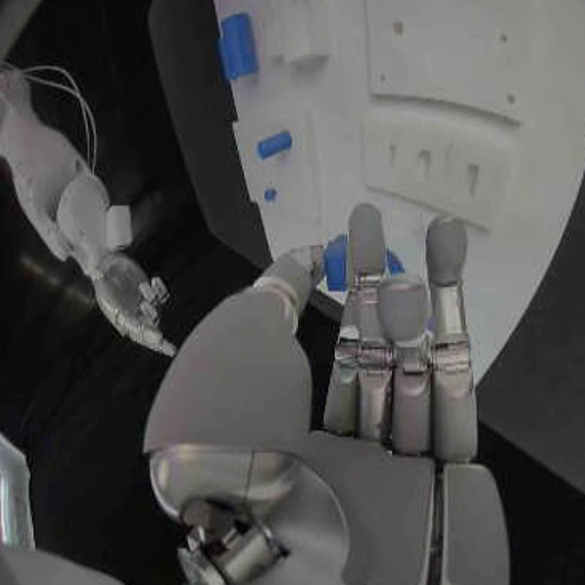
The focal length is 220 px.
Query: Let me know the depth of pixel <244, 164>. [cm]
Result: Approximately 30.5 cm.
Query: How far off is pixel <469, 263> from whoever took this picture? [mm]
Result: Approximately 142 mm.
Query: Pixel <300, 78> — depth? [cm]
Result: Approximately 17.5 cm.
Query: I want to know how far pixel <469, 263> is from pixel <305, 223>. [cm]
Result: Approximately 18.9 cm.
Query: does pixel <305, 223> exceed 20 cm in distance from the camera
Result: Yes.
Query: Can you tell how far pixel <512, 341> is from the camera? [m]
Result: Approximately 0.137 m.
